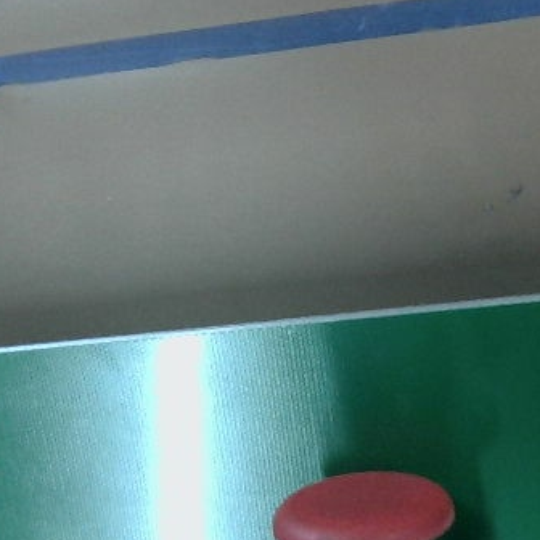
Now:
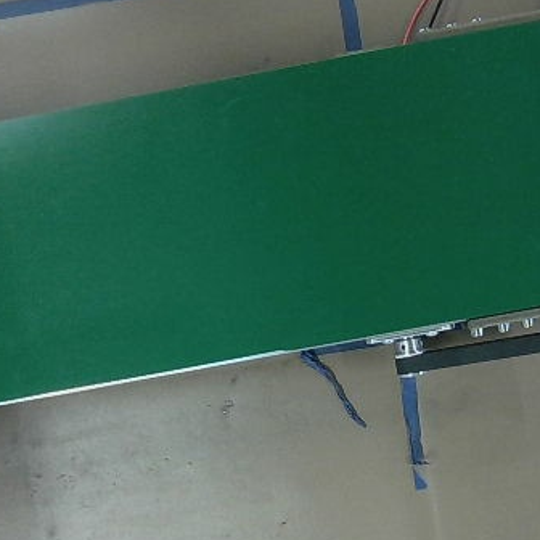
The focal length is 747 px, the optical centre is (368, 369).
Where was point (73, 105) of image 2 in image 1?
[141, 252]
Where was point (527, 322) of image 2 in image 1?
out of view
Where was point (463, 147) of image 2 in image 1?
out of view
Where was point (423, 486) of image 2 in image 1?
out of view
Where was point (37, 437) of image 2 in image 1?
out of view
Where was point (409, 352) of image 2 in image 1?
out of view
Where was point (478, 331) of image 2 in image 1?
out of view
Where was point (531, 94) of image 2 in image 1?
out of view
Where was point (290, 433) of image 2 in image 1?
out of view
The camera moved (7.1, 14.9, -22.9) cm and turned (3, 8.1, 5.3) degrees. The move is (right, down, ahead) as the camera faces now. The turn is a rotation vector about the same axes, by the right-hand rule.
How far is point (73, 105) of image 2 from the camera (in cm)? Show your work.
Same point in image 1: (141, 252)
Lens distortion: small
Without the rotation = (141, 252) rotated by (-3, -8.1, -5.3) degrees = (13, 314)
Shift in y = 314 - 105 = 209 px
Pixels from centre = 314 - 369 = -55 px
Depth = (focal length · move down - pixels from centre · move ahead) / shift = (747 · 14.9 - (-55) · (-22.9)) / 209 = (11130.3 - 1259.5) / 209 = 9870.8 / 209 = 47.2 cm
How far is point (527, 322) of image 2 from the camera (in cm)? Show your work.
Same point in image 1: out of view, so can't triangulate
Depth ≈ 41.0 cm
